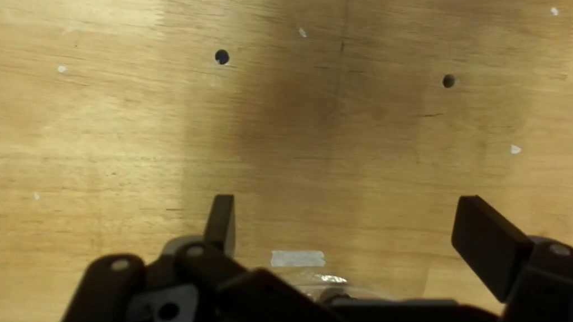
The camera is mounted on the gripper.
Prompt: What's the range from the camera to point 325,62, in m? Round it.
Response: 0.28 m

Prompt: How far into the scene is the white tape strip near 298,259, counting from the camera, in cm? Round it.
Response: 31 cm

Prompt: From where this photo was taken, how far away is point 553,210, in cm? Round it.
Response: 32 cm

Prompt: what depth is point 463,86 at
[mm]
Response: 294 mm

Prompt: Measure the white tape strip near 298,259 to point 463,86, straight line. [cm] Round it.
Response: 17 cm

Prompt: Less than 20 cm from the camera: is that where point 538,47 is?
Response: no

